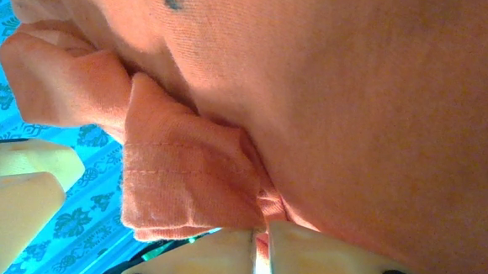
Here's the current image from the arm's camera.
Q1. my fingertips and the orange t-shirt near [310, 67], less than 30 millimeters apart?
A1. No.

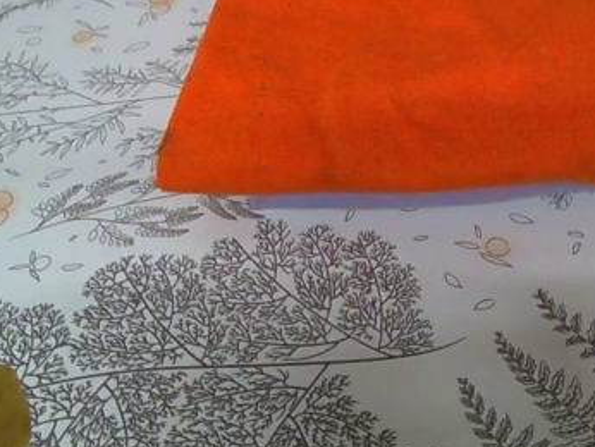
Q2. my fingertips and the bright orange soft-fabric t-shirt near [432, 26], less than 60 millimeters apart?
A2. No.

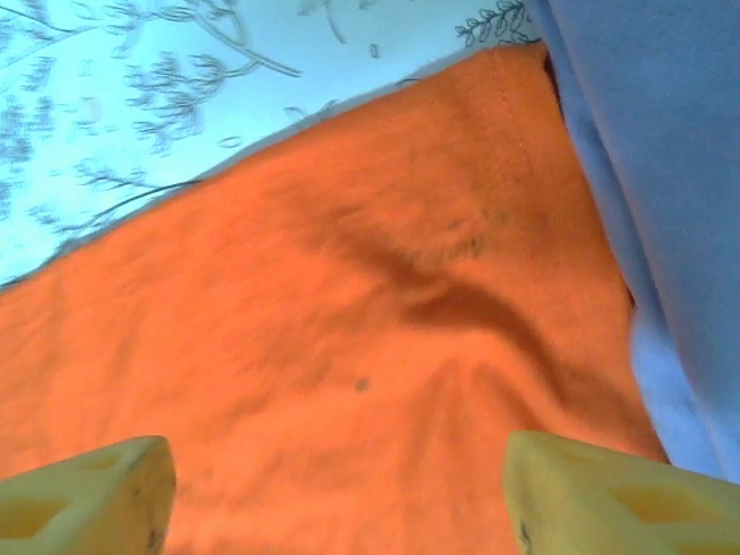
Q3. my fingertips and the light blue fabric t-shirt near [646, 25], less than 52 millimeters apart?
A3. No.

